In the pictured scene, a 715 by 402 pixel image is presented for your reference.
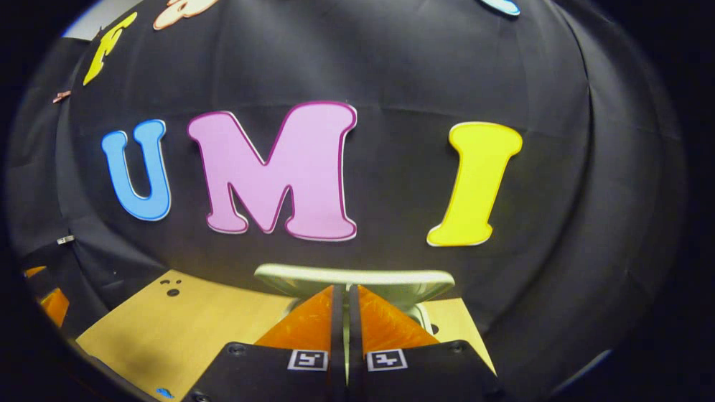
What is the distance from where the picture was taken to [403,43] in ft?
1.005

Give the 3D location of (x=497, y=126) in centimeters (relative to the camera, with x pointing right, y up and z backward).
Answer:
(26.3, 15.2, -35.1)

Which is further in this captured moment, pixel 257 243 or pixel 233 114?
pixel 257 243

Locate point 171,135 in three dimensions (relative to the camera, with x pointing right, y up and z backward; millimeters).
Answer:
(-403, 160, -361)

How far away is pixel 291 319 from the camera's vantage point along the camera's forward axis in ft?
0.320

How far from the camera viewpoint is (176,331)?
0.387m

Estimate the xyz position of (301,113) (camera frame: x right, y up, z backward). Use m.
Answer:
(-0.093, 0.169, -0.359)

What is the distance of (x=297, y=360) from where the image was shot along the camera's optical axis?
6.0 cm

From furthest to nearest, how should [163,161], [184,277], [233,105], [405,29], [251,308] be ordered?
[184,277]
[251,308]
[163,161]
[233,105]
[405,29]

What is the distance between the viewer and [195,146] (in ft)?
1.238

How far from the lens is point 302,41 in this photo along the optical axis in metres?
0.307

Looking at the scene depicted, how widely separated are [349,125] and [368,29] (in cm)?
21.3

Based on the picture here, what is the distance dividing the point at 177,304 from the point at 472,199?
0.898 metres

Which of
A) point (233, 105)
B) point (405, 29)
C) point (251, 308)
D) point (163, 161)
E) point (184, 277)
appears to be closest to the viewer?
point (405, 29)

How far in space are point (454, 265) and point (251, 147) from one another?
1.768ft

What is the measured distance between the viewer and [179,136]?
365 mm

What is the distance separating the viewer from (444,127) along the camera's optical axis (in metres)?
0.364

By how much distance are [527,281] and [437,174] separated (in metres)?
0.532

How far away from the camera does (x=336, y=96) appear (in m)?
0.351

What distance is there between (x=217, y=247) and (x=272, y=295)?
26.7 cm

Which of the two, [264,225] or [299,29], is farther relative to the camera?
[264,225]

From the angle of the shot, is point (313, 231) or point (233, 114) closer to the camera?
point (233, 114)

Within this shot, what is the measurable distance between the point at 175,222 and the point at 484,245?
2.567 ft
